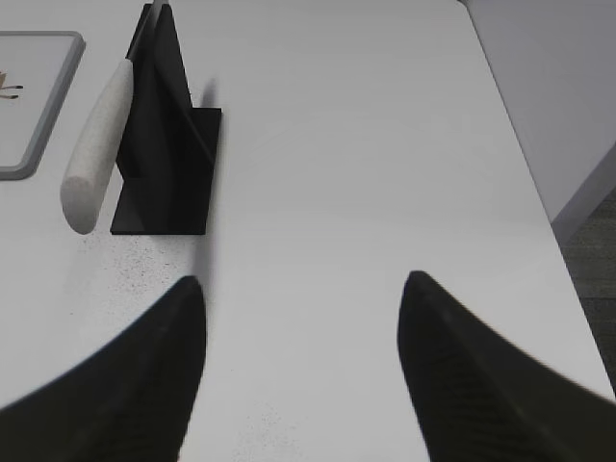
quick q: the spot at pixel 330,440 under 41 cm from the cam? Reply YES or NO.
YES.
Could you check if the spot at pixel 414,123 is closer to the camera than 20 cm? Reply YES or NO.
NO.
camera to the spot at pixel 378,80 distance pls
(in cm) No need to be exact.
About 52 cm.
